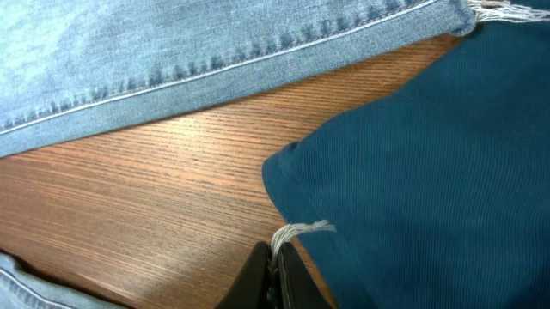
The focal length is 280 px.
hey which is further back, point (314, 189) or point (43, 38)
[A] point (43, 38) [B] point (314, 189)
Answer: A
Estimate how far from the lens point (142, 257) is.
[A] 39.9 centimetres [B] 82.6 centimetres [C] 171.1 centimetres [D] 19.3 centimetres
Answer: D
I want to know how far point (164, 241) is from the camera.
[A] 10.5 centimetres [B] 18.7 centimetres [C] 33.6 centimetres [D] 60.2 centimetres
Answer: B
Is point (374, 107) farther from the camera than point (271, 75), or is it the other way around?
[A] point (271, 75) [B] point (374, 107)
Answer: A
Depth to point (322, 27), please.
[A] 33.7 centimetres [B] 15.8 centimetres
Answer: B
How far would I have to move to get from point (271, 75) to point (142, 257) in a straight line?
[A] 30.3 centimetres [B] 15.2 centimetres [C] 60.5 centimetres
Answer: B
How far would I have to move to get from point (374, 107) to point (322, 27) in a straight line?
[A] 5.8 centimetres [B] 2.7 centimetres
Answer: A
